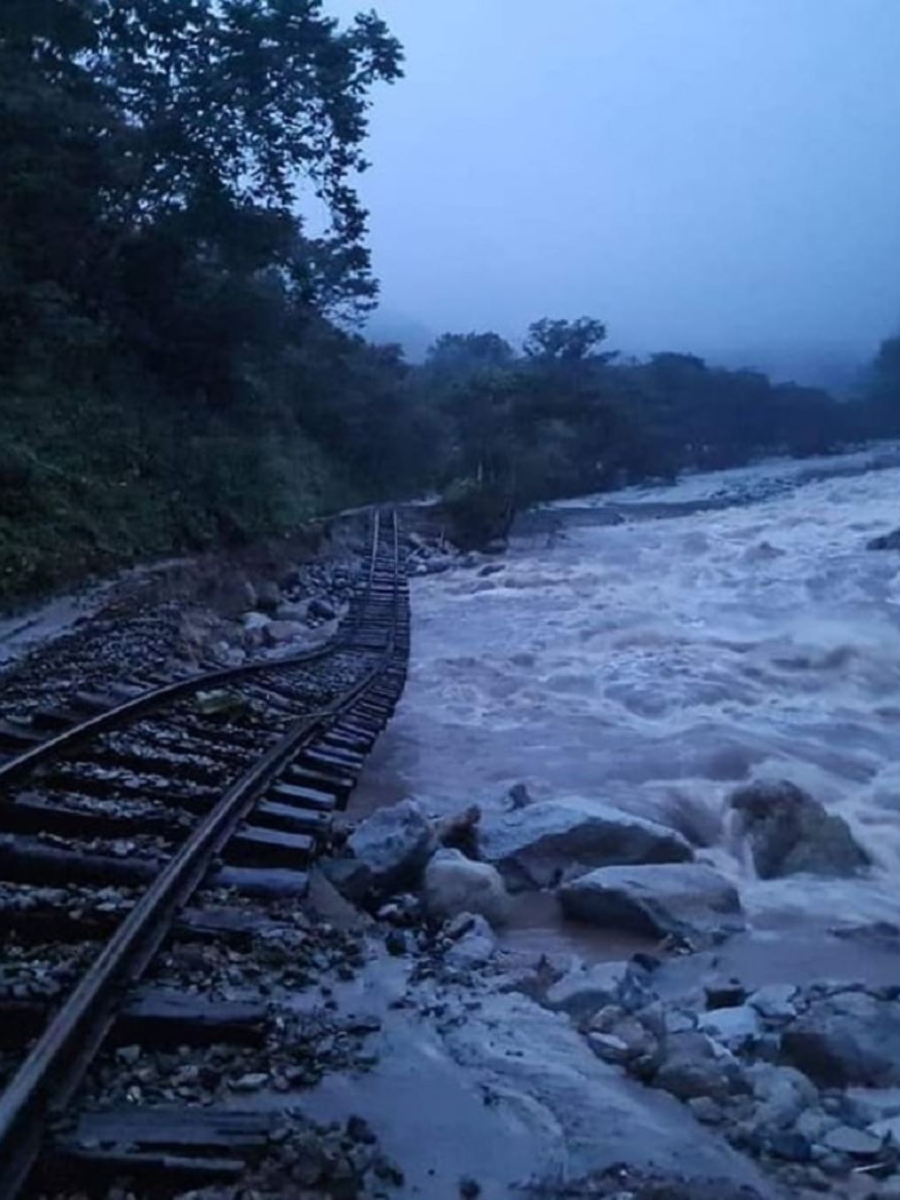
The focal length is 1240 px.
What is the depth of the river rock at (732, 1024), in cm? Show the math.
Edges: (697, 1024), (760, 1024)
Real span ≈ 26.8 cm
Apparent span = 760 − 697 = 63 px
Depth = focal length × real span / apparent span = 1240 × 26.8 / 63 = 527.5 cm
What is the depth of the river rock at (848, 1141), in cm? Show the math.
Edges: (824, 1134), (881, 1150)
Real span ≈ 19.7 cm
Apparent span = √((881 − 824)² + (1150 − 1134)²) = 59 px
Depth = focal length × real span / apparent span = 1240 × 19.7 / 59 = 414.0 cm
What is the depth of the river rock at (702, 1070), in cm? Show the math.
Edges: (650, 1080), (743, 1080)
Real span ≈ 33.7 cm
Apparent span = 743 − 650 = 93 px
Depth = focal length × real span / apparent span = 1240 × 33.7 / 93 = 449.3 cm
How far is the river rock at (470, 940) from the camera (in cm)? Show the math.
Edges: (467, 912), (467, 969)
Real span ≈ 29.3 cm
Apparent span = 969 − 912 = 57 px
Depth = focal length × real span / apparent span = 1240 × 29.3 / 57 = 637.4 cm
